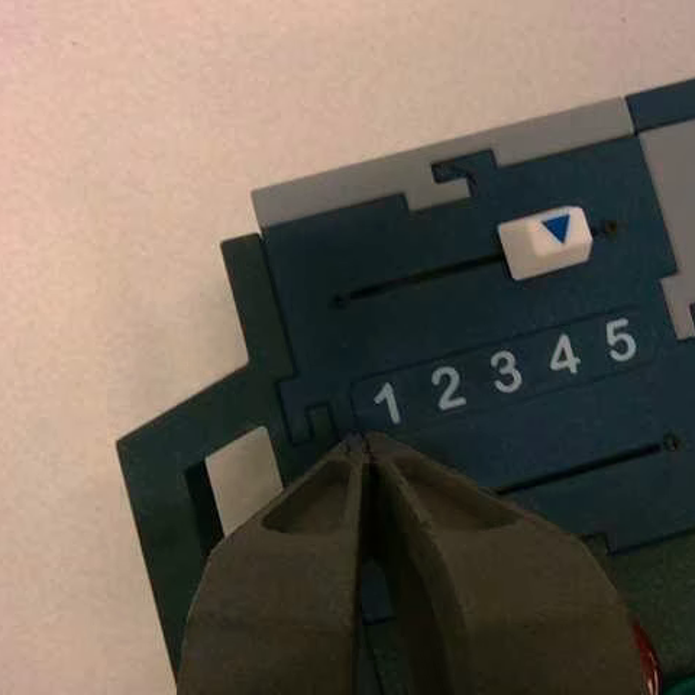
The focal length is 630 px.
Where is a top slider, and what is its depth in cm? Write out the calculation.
Pixel: (545, 241)
Edges: (504, 254), (590, 229)
Size in the image = √((590 - 504)² + (254 - 229)²) = 90 px
Physical size ≈ 1.9 cm
Distance = focal length × physical size / size in the image = 630 × 1.9 / 90 = 13.3 cm
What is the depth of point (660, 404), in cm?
15.5
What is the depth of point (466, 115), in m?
0.248
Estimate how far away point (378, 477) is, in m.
0.120
